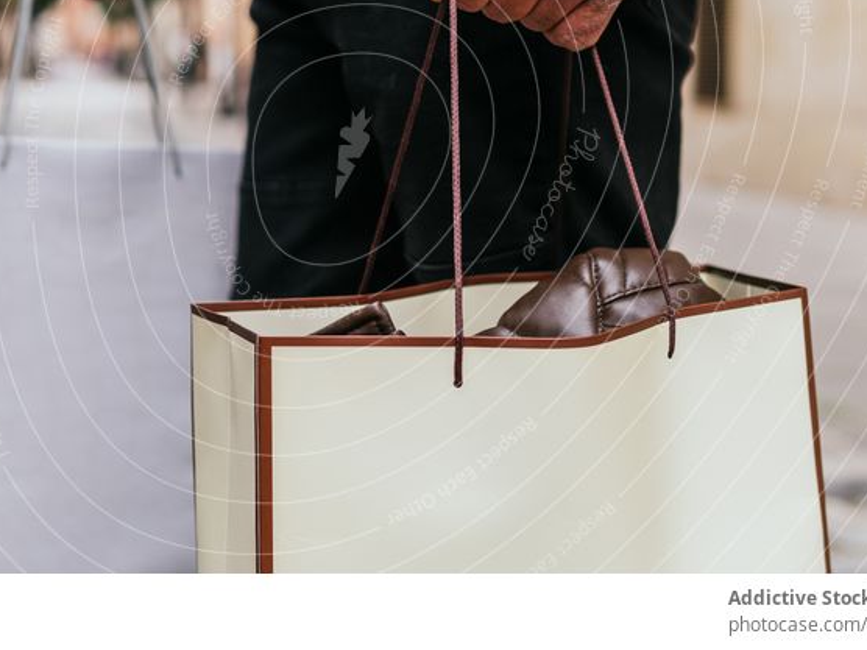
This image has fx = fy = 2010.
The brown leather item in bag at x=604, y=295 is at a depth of one hundred twelve centimetres.
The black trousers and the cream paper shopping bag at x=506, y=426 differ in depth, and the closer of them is the cream paper shopping bag.
